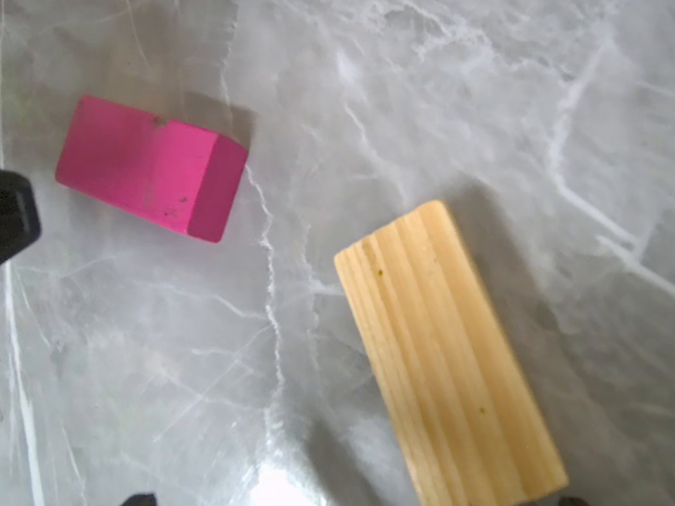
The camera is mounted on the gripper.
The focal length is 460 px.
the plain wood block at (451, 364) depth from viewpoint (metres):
0.098
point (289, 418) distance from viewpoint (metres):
0.126
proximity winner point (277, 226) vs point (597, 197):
point (597, 197)
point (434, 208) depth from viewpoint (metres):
0.103
